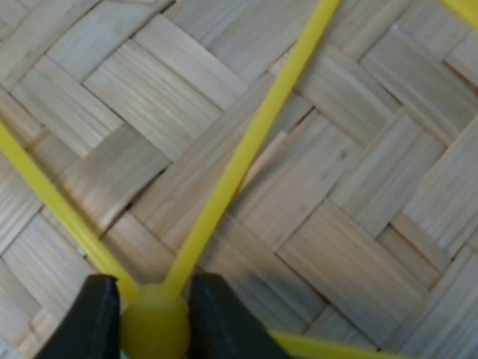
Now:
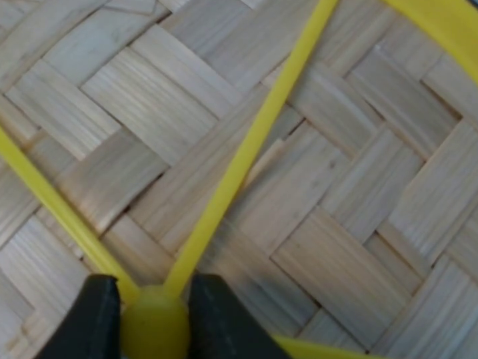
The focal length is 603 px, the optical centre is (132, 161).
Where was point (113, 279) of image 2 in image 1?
on the gripper
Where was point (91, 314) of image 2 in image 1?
on the gripper
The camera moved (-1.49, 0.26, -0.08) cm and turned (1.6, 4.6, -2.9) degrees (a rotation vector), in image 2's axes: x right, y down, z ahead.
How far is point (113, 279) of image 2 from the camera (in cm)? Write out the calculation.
Match in image 1: it moves with the camera, so can't triangulate
Depth ≈ 11.1 cm
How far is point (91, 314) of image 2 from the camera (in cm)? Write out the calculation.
Match in image 1: it moves with the camera, so can't triangulate
Depth ≈ 9.7 cm
